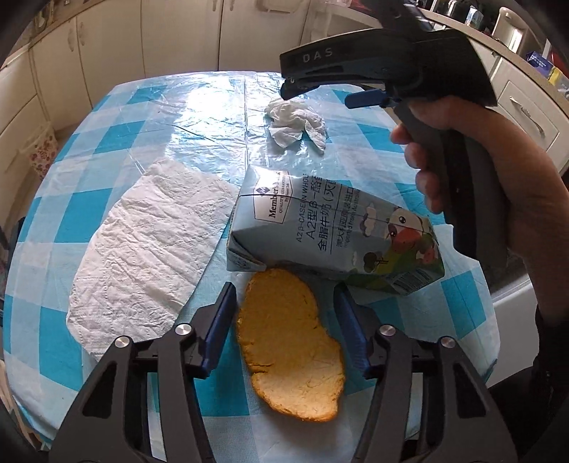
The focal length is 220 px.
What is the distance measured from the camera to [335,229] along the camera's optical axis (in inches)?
4.00

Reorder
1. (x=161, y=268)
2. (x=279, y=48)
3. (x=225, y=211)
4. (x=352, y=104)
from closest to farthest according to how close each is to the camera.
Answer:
(x=161, y=268)
(x=225, y=211)
(x=352, y=104)
(x=279, y=48)

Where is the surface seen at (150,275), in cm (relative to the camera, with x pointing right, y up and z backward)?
(-7.8, -2.6, -10.9)

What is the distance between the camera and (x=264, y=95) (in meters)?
0.262

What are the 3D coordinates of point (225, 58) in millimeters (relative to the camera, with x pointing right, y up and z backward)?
(-260, 784, -741)

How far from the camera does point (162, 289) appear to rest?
0.110m

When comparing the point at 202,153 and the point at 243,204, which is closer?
the point at 243,204

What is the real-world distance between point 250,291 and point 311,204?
0.170 ft

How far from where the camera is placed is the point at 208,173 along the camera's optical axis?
0.168m

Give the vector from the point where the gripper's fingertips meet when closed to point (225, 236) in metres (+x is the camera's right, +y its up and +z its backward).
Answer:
(-0.039, 0.031, -0.013)

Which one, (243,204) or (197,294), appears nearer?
(243,204)

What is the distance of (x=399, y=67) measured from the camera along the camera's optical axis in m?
0.078

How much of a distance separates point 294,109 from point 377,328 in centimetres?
23.3

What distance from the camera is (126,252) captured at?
10.7cm

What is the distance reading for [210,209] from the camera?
0.494 feet

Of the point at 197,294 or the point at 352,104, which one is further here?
the point at 352,104

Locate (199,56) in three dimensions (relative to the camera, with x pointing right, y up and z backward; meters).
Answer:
(-0.378, 0.787, -0.697)

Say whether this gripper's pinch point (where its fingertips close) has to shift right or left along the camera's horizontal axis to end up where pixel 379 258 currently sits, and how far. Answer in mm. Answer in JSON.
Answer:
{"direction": "right", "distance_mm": 50}

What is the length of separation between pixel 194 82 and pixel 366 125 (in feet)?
0.884

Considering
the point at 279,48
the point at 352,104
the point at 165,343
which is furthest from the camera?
the point at 279,48

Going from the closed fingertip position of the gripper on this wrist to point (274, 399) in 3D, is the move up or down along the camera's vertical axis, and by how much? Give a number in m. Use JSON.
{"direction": "down", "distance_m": 0.046}

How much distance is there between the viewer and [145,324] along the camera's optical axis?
3.71 inches

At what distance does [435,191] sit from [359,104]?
0.152 meters

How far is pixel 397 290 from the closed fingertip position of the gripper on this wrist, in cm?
7.8

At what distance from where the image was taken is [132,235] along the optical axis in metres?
0.118

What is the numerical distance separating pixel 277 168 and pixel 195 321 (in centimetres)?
14.3

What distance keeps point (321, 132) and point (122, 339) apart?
250 mm
